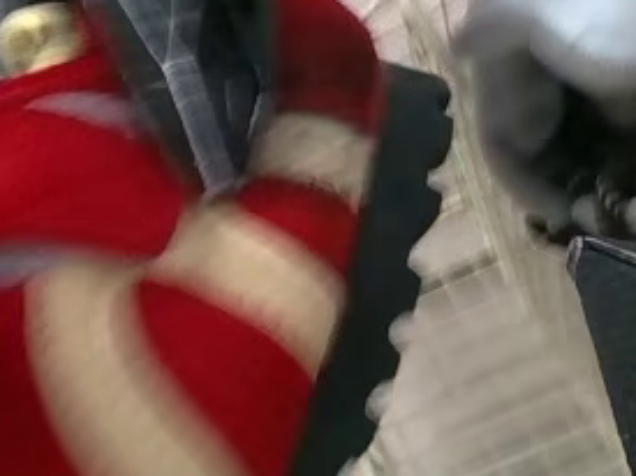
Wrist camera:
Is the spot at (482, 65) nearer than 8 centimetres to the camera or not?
no

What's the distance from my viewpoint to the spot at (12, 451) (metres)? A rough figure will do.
0.10 metres from the camera.

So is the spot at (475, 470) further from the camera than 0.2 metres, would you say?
yes

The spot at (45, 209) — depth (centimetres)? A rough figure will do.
Roughly 11 centimetres from the viewpoint.

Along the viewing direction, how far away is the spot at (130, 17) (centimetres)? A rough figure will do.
Around 11 centimetres.

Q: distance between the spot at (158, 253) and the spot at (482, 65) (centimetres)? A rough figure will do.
About 8 centimetres, straight-line.

